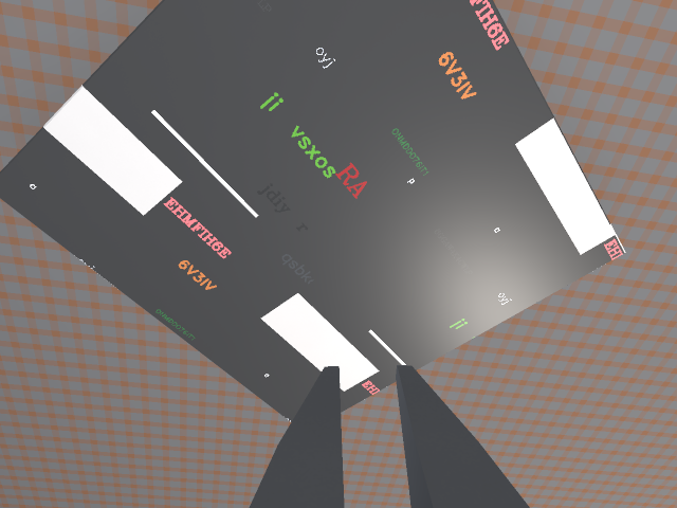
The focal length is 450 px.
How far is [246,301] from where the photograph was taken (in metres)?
0.255

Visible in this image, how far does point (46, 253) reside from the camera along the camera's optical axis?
277 mm

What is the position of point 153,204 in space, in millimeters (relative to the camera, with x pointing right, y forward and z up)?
(-91, 223, 24)

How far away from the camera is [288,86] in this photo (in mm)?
197

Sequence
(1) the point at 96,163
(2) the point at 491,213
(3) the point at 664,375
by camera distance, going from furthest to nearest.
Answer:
1. (3) the point at 664,375
2. (2) the point at 491,213
3. (1) the point at 96,163

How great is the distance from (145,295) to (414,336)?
15.7 cm

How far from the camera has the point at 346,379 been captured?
289mm

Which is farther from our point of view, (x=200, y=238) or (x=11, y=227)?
(x=11, y=227)

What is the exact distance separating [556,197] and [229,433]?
30.0 cm

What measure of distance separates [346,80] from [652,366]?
322 mm

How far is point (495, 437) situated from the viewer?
382 millimetres

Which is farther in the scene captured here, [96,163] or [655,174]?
[655,174]

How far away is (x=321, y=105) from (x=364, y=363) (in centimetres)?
15.9

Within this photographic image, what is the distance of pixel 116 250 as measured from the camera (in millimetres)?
236

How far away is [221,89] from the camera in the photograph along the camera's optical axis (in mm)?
197

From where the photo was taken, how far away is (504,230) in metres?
0.237

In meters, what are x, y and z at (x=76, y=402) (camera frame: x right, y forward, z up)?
(-0.200, 0.344, -0.113)

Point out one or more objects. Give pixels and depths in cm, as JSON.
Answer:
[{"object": "box", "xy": [316, 185], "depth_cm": 22.1}]
